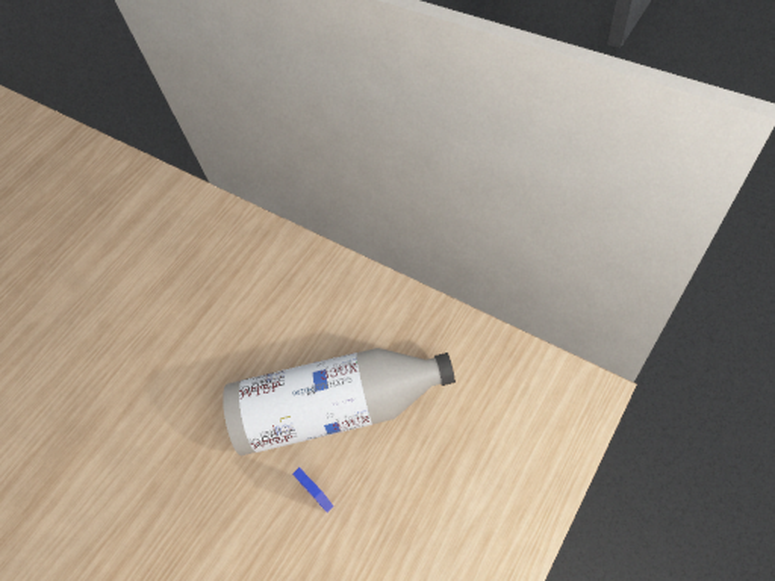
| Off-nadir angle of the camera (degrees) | 32 |
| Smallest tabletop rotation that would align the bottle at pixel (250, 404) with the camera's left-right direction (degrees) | 12 |
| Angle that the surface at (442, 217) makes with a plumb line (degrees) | 0 |
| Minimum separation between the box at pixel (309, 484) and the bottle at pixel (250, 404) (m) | 0.03 |
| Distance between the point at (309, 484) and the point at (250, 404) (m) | 0.09 |
